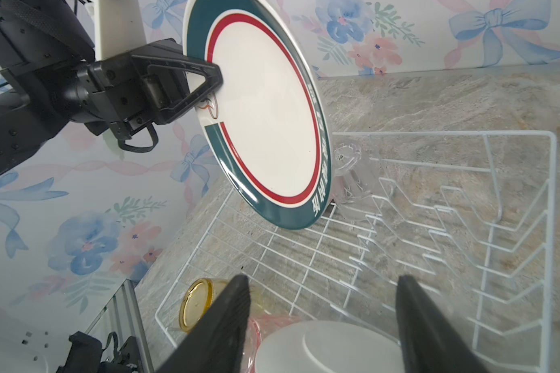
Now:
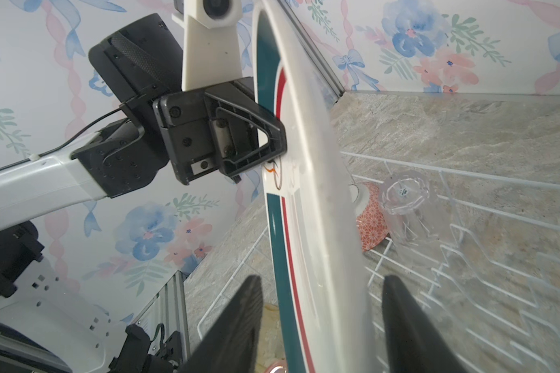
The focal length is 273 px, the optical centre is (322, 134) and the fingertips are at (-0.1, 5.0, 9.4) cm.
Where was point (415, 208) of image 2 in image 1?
[350, 168]
